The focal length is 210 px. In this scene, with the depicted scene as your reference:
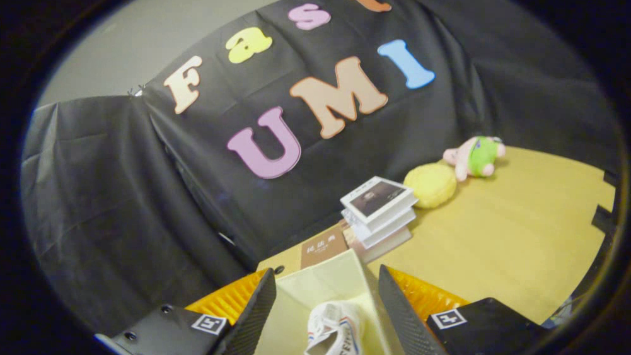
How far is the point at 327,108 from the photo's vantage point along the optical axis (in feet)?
2.842

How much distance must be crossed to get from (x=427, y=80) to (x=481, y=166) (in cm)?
61.1

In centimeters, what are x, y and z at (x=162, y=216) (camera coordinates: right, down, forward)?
(-70.8, 18.7, 74.6)

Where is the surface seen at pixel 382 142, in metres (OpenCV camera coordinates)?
(0.308, -0.188, 0.910)

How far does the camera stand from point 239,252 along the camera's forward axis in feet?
3.129

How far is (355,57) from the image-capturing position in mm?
803

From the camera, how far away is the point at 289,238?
1.002 metres

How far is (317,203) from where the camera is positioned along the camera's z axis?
965mm

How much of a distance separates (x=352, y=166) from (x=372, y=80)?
0.477 meters

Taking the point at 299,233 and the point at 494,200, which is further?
the point at 299,233

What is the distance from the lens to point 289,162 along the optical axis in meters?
0.923

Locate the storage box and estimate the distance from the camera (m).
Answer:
(298, 329), 0.319 m

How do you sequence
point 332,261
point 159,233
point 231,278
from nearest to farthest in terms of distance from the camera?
point 332,261 → point 159,233 → point 231,278

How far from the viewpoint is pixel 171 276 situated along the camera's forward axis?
0.618 meters

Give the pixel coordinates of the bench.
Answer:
(506, 241)

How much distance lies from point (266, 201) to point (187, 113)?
664mm

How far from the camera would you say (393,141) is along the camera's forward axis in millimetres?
909

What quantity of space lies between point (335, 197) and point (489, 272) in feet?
2.488

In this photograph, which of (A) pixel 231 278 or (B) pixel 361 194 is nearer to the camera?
(B) pixel 361 194
